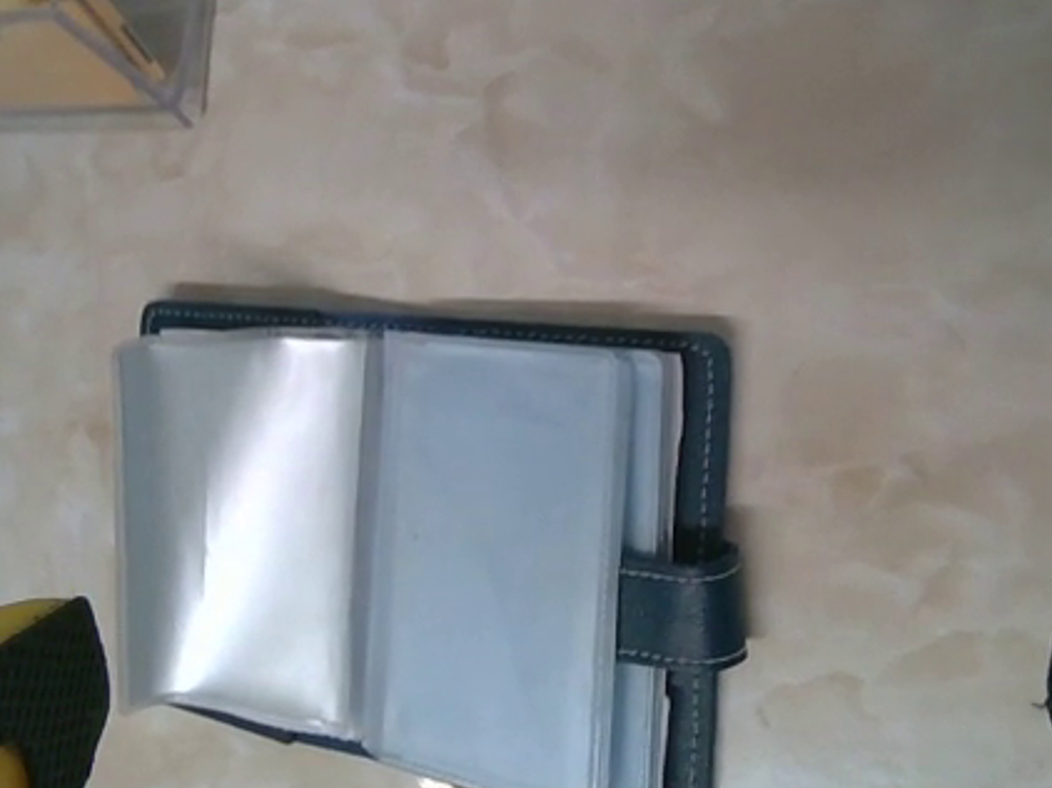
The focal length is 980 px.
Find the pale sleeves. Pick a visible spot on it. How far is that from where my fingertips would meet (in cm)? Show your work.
Where the fingertips would meet: at (580, 648), depth ~ 9.3 cm
Pale sleeves: at (402, 569), depth ~ 21.9 cm
Ahead = object depth - fingertip depth = 21.9 - 9.3 = 12.6 cm
Right of the fingertips ~ -3.9 cm
Down from the fingertips ~ 3.0 cm
Total distance = sqrt(ahead**2 + right**2 + down**2) = sqrt(12.6**2 + (-3.9)**2 + 3.0**2) = 13.5 cm
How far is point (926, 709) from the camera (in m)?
0.18
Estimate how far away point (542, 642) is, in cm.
20.2
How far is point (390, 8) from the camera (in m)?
0.24
